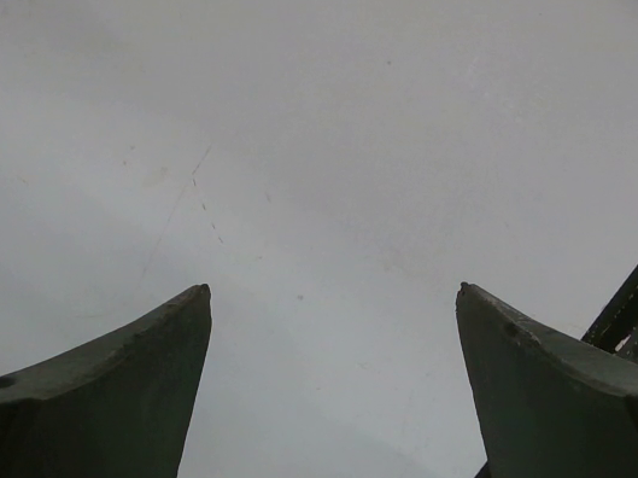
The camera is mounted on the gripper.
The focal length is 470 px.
Which is closest to the camera between point (16, 419) and point (410, 48)? Use a full sentence.
Of point (16, 419) and point (410, 48), the one in front from the camera's view is point (16, 419).
